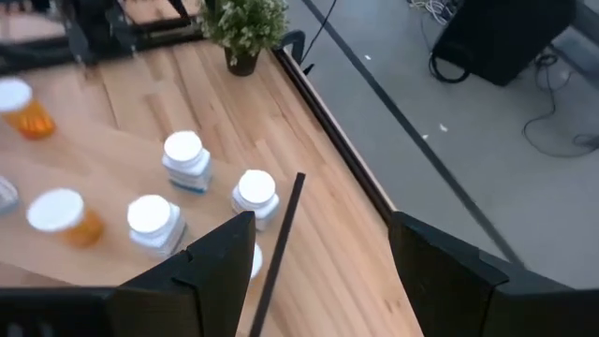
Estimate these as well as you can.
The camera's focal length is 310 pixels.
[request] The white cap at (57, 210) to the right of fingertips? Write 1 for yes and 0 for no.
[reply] 0
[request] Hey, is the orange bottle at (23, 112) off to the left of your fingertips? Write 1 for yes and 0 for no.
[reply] 1
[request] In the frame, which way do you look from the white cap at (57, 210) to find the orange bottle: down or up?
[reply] up
